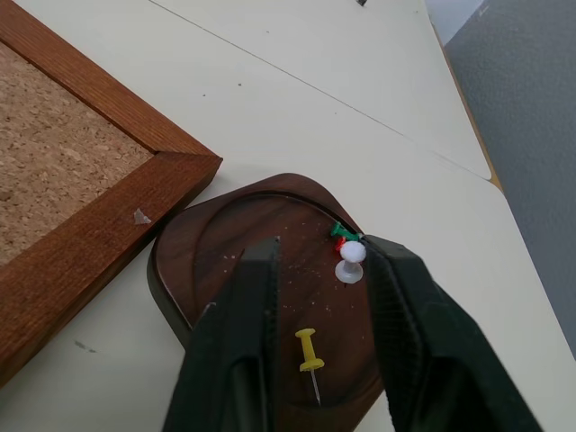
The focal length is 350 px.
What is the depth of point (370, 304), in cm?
8.9
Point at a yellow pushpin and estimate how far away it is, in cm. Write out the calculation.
Location: (310, 354)
Opposite edges: (307, 329), (316, 399)
Span in the image = √((316 - 307)² + (399 - 329)²) = 71 px
Real span ≈ 2.2 cm
Depth = focal length × real span / span in the image = 350 × 2.2 / 71 = 10.8 cm
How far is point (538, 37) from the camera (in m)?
0.436
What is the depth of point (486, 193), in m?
0.285
